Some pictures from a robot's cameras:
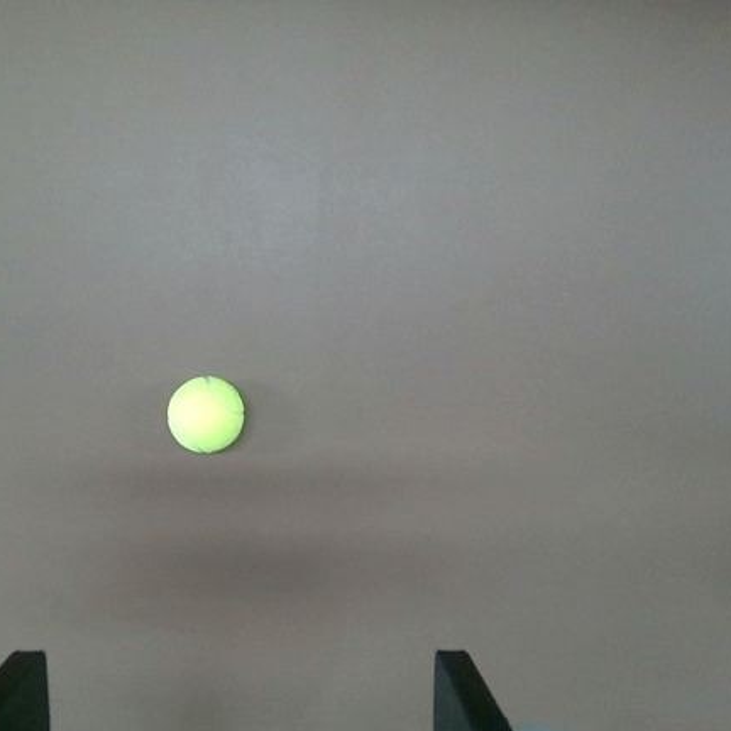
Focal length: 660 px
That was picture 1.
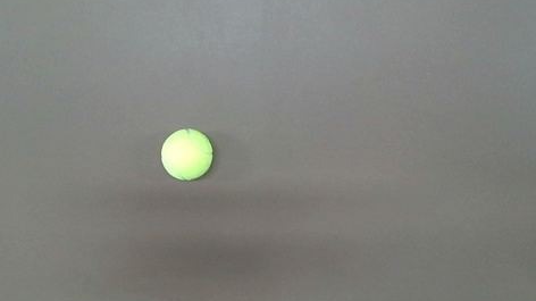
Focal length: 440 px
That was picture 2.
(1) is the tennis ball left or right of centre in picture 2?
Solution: left
